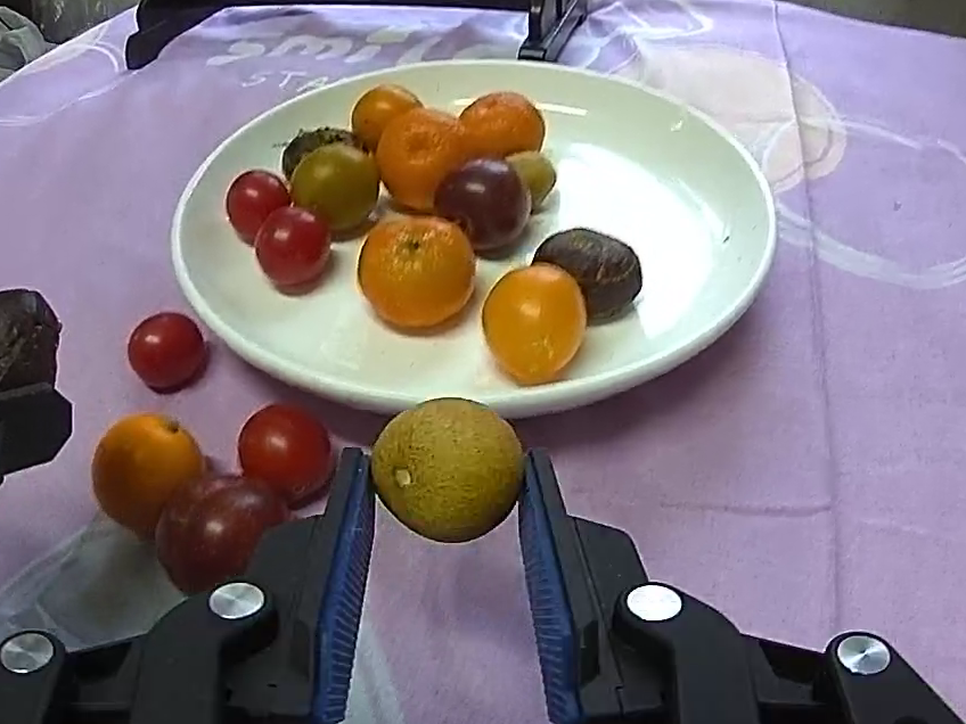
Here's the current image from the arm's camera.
**Question:** A rope from the camera is just long enough to reach the red tomato seen at <168, 352>. Would it reach the yellow-green fruit seen at <445, 460> too?
a: no b: yes
**Answer:** b

**Question:** A crop window is centered on the red tomato seen at <168, 352>. To re-center it on the yellow-green fruit seen at <445, 460>, which way should it slide, right or left?
a: right b: left
**Answer:** a

**Question:** To hide the red tomato seen at <168, 352>, which half of the photo should you cover, the left or right?
a: right b: left
**Answer:** b

